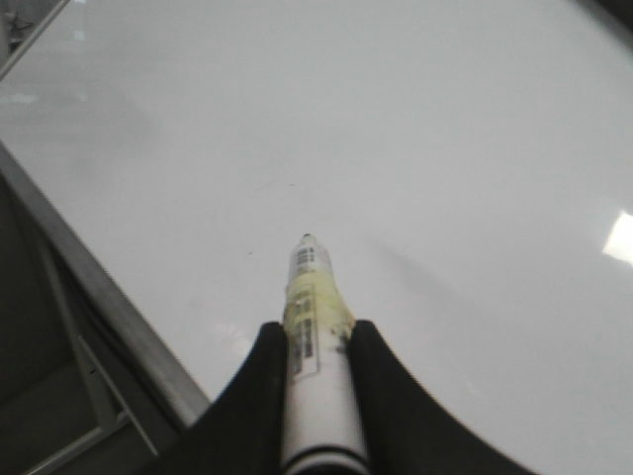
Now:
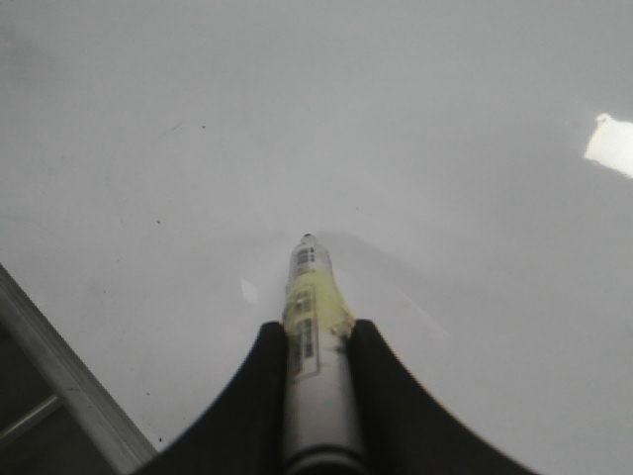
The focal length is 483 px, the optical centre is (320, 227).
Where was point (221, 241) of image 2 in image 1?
hidden
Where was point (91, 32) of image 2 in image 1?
[204, 114]
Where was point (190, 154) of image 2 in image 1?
[277, 207]
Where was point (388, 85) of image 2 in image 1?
[431, 167]
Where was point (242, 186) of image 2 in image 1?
[316, 232]
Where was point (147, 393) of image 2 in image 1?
hidden
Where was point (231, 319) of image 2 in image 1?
hidden
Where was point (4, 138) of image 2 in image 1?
[126, 187]
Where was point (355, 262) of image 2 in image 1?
[401, 292]
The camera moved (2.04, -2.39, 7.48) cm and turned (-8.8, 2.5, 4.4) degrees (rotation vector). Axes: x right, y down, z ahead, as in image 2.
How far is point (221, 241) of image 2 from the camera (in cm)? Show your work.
Same point in image 1: hidden, so can't triangulate
Depth by eye ≈ 23.2 cm
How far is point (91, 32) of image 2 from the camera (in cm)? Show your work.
Same point in image 1: (204, 114)
Lens distortion: small
With the camera's turn undone = (204, 114) rotated by (8.8, -2.5, -4.4) degrees = (163, 41)
Disparity in x = 163 - 91 = 72 px
Pixels from centre = 163 - 320 = -157 px
Depth = (focal length * move right - pixels from centre * move ahead) / disparity = (483 * 2.04 - (-157) * 7.48) / 72 = (985.32 - (-1174.36)) / 72 = 2159.68 / 72 = 30.0 cm
